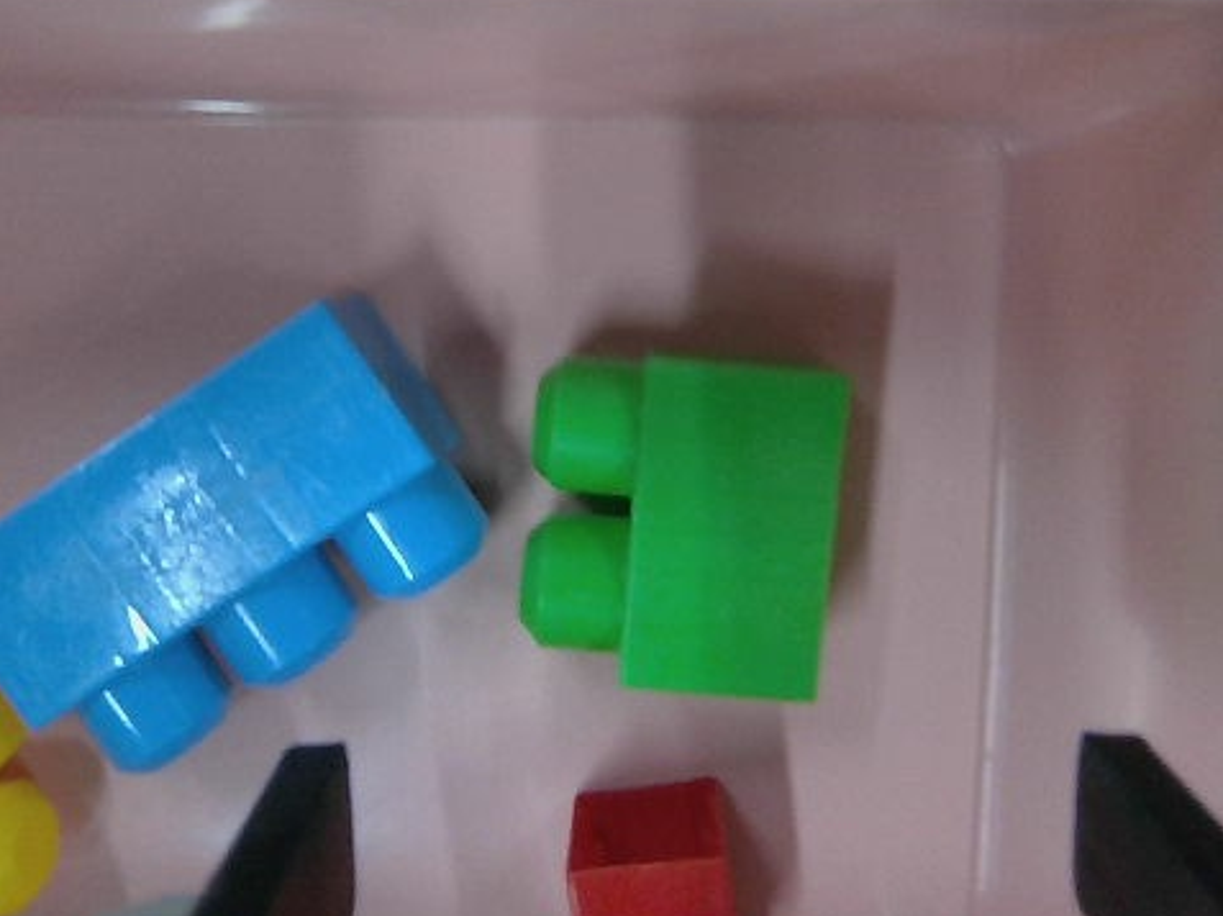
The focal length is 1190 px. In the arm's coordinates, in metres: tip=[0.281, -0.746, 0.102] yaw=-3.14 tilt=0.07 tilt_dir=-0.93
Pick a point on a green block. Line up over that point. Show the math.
Green block: at (706, 586)
Spot straight below the gripper: (699, 636)
Error right in the picture ≈ 0.002 m
Error up in the picture ≈ 0.010 m
Picture right, in the arm's axes = (cos(yaw), sin(yaw)) = (cos(-3.14), sin(-3.14)) = (-1.000, -0.002)
Picture up, in the arm's axes = (-sin(yaw), cos(yaw)) = (0.002, -1.000)
Move = error right * picture right + error up * picture up = 0.002 * (-1.000, -0.002) + 0.010 * (0.002, -1.000) = (-0.002, -0.010) m
Goal = tip + move = (0.281, -0.746) + (-0.002, -0.010) = (0.279, -0.756) m
Length of the move = sqrt((-0.002)^2 + (-0.010)^2) = 0.010 m
Lined up to begin with (within 0.02 m)? 0.010 < 0.02, so yes
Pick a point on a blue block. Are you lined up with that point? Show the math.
Blue block: at (188, 534)
Spot straight below the gripper: (699, 636)
Error right in the picture ≈ -0.094 m
Error up in the picture ≈ 0.022 m
Picture right, in the arm's axes = (cos(yaw), sin(yaw)) = (cos(-3.14), sin(-3.14)) = (-1.000, -0.002)
Picture up, in the arm's axes = (-sin(yaw), cos(yaw)) = (0.002, -1.000)
Move = error right * picture right + error up * picture up = -0.094 * (-1.000, -0.002) + 0.022 * (0.002, -1.000) = (0.094, -0.022) m
Goal = tip + move = (0.281, -0.746) + (0.094, -0.022) = (0.375, -0.768) m
Length of the move = sqrt(0.094^2 + (-0.022)^2) = 0.097 m
Lined up (within 0.02 m)? 0.097 >= 0.02, so no
